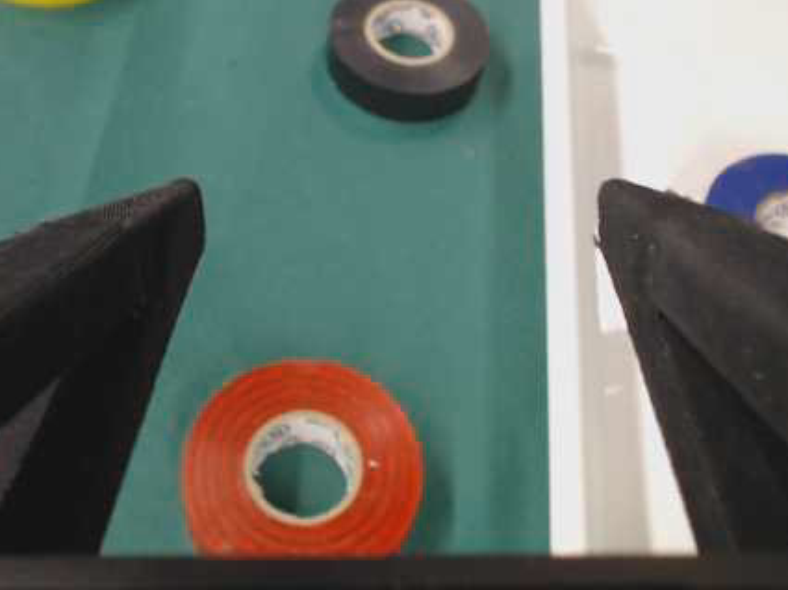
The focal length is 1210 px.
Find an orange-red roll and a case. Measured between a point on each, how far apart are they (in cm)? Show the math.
Orange-red roll: pixel (217, 461), depth ≈ 35.9 cm
Case: pixel (579, 258), depth ≈ 40.1 cm
Offset in the image plane ≈ 12.7 cm
Depth offset = 40.1 − 35.9 = 4.2 cm
Total distance = √(offset in the image plane² + depth offset²) = √(12.7² + 4.2²) = 13.4 cm
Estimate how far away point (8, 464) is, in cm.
12.2
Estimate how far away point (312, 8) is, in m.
0.505
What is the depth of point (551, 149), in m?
0.425
